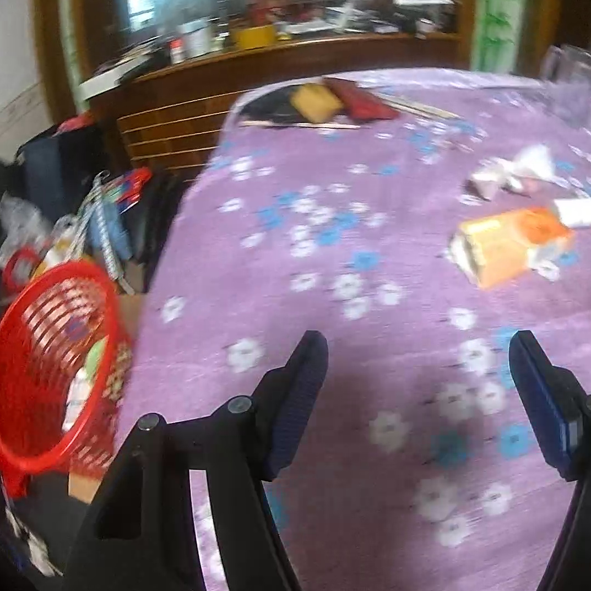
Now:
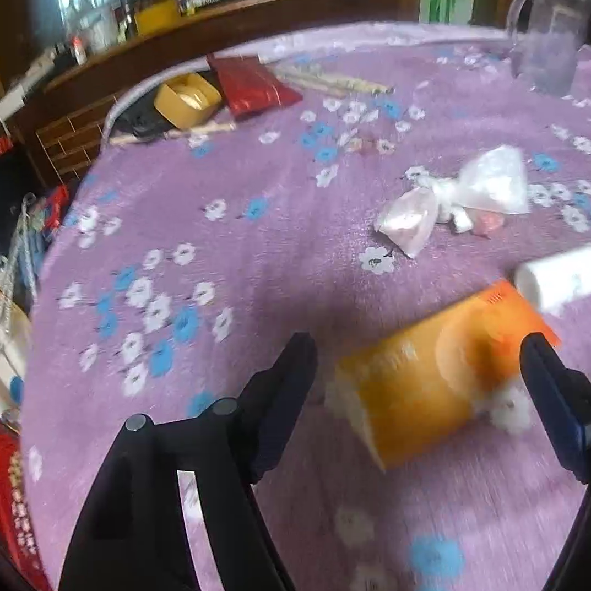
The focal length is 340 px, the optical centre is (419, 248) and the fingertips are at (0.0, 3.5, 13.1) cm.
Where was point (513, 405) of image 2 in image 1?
[548, 268]
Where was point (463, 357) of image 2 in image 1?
[523, 232]
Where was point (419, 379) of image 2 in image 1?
[502, 235]
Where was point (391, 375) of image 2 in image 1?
[488, 232]
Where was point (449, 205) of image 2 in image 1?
[508, 174]
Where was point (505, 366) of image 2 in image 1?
[544, 238]
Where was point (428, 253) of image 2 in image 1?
[497, 199]
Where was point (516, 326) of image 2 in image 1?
[549, 224]
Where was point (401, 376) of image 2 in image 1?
[493, 232]
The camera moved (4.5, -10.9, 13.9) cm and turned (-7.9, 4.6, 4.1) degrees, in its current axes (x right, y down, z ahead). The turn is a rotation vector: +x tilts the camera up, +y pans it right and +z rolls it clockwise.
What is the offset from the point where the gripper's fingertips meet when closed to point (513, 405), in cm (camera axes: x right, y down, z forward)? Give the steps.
Match in image 1: (548, 268)
Lens distortion: too large to triangulate
Depth ≈ 15.6 cm
Right of the camera ≈ 4.8 cm
Down from the camera ≈ 8.1 cm
From the fingertips = (right, down, depth) − fingertips = (4.8, 8.1, 15.6) − (0.0, 3.5, 13.1) = (4.8, 4.6, 2.5) cm
Between the fingers? no
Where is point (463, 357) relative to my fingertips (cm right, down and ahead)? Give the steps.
Match in image 1: (523, 232)
Lens distortion: small
Without the rotation = (523, 232) rotated by (7.9, -4.6, -4.1) degrees = (492, 179)
Shift in y = 179 − 357 = -178 px
Pixels from centre = 179 − 248 = -69 px
Depth = (focal length × move down − pixels from centre × move ahead) ÷ shift = (340 × (-10.9) − (-69) × 13.9) ÷ (-178) = (-3706 − (-959.1)) ÷ (-178) = -2746.9 ÷ (-178) = 15.4 cm
Right of the camera ≈ 2.1 cm
Down from the camera ≈ 5.2 cm
From the fingertips = (right, down, depth) − fingertips = (2.1, 5.2, 15.4) − (0.0, 3.5, 13.1) = (2.1, 1.7, 2.3) cm
Between the fingers? no
